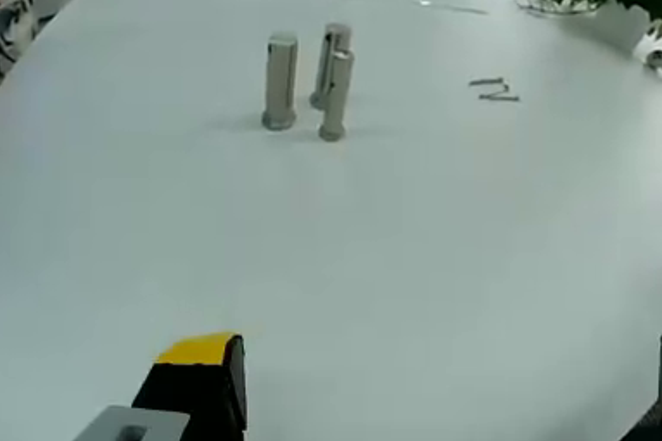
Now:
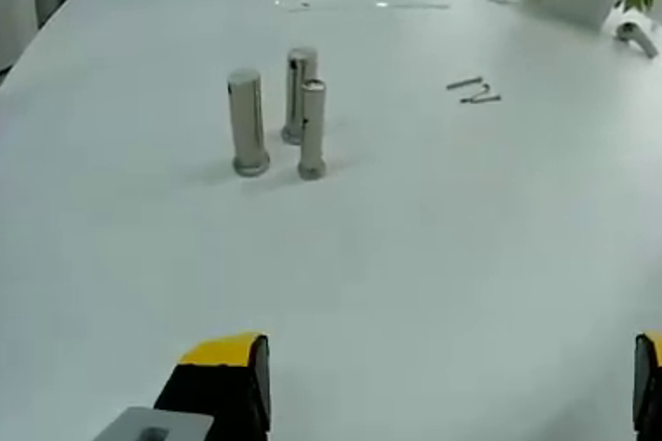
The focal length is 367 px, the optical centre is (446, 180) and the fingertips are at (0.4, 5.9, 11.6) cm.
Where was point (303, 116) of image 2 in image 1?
[330, 82]
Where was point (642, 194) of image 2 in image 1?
[643, 208]
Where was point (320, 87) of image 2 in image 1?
[348, 56]
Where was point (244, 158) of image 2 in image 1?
[272, 113]
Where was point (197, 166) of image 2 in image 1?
[226, 116]
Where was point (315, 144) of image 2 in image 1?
[338, 109]
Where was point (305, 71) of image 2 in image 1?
[338, 44]
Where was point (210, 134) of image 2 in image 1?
[242, 87]
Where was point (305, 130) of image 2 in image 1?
[330, 94]
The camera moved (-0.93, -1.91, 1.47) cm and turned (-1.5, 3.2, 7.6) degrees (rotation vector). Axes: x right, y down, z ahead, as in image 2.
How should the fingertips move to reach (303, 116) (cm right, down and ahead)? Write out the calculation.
Match in image 1: (330, 82)
Lens distortion: small
Without the rotation = (330, 82) rotated by (1.5, -3.2, -7.6) degrees = (293, 88)
Disparity in y = 88 - 116 = -28 px
Pixels from centre = 88 - 180 = -92 px
Depth = (focal length * move down - pixels from centre * move ahead) / disparity = (367 * (-1.91) - (-92) * 1.47) / (-28) = (-700.97 - (-135.24)) / (-28) = -565.73 / (-28) = 20.2 cm
Right of the camera ~ -8.4 cm
Down from the camera ~ -3.8 cm
From the fingertips = (right, down, depth) - fingertips = (-8.4, -3.8, 20.2) - (0.4, 5.9, 11.6) = (-8.8, -9.7, 8.6) cm
Would the fingertips close on that exact spot? no
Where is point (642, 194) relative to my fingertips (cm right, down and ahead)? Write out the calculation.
Match in image 1: (643, 208)
Lens distortion: too large to triangulate
Depth ~ 30.5 cm
Right of the camera ~ 18.1 cm
Down from the camera ~ 1.3 cm
From the fingertips = (right, down, depth) - fingertips = (18.1, 1.3, 30.5) - (0.4, 5.9, 11.6) = (17.7, -4.6, 18.9) cm
Would the fingertips close on that exact spot? no
